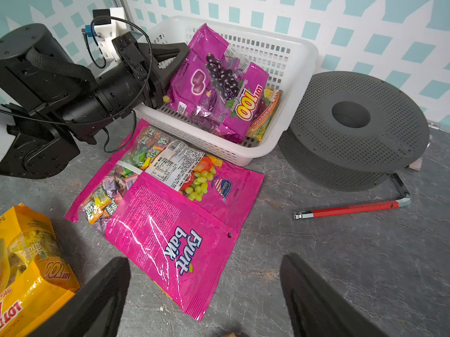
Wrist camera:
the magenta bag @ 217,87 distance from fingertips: 11 inches.
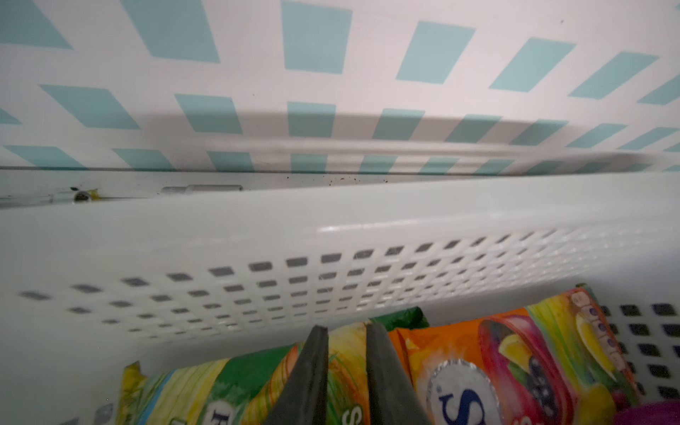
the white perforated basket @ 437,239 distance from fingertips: 2 inches.
